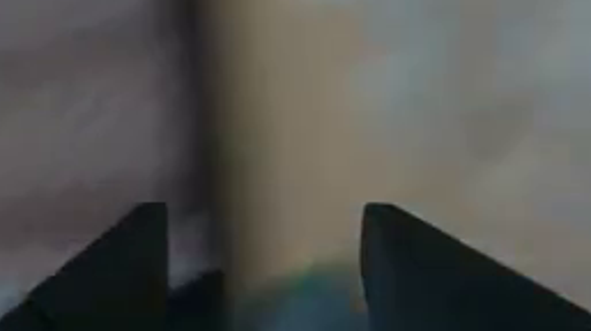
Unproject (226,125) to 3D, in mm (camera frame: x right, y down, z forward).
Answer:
(-29, -17, 308)

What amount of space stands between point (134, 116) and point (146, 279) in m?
0.861

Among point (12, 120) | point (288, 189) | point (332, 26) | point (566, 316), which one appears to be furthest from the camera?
point (12, 120)

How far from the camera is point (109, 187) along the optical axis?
88.5 cm

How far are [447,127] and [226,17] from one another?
14.6cm

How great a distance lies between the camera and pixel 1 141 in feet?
2.787

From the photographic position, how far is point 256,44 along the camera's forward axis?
0.279 metres

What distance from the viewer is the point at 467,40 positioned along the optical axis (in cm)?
17.5

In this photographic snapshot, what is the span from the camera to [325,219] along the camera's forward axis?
0.783ft

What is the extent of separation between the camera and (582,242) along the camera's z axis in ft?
0.492

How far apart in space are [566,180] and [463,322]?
0.083 metres

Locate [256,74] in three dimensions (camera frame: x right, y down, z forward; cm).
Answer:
(-1.5, -3.5, 28.1)

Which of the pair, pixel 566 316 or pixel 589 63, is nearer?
pixel 566 316

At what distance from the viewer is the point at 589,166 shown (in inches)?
5.80

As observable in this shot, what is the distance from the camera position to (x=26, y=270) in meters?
0.824

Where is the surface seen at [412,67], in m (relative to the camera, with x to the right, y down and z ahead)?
(0.029, -0.025, 0.194)

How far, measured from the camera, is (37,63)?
88.9cm

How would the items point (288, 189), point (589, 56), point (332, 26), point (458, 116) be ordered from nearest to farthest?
point (589, 56) → point (458, 116) → point (332, 26) → point (288, 189)

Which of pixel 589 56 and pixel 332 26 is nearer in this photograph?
pixel 589 56

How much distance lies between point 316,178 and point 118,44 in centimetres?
74.8

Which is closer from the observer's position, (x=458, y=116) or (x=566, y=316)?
(x=566, y=316)

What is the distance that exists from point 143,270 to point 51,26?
2.932 ft

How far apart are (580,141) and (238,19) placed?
0.569 ft
